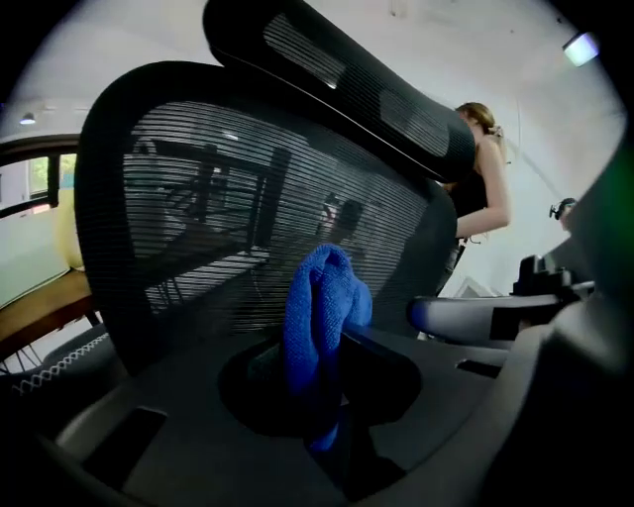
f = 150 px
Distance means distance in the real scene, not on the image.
Say how far the spot at x=226, y=185 is from the spot at x=237, y=223. Round it. Say it as you would aloud.
three centimetres
checking depth order, the spot at x=389, y=255 or the spot at x=226, y=185 nearer the camera?
the spot at x=226, y=185
Now determine: the spot at x=343, y=209 or the spot at x=209, y=282, which is farther from the camera?
the spot at x=343, y=209
Work out how far the spot at x=289, y=133 is from the camera's viewpoint. Round it. Say it as you would aloud.
eleven centimetres
Which is farther out, the spot at x=237, y=223 or the spot at x=378, y=276?
the spot at x=378, y=276
How far from the spot at x=289, y=133 is the spot at x=378, y=276? Round it. Say it as you would aloud.
twenty centimetres
